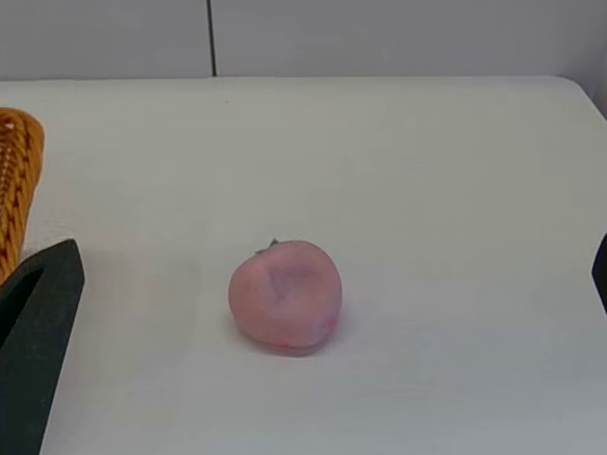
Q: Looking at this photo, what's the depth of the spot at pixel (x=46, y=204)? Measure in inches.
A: 19.9 inches
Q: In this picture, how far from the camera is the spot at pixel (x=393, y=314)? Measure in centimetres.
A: 39.6 centimetres
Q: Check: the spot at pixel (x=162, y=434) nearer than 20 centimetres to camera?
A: nope
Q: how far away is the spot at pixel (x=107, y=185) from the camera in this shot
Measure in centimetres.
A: 52.7 centimetres
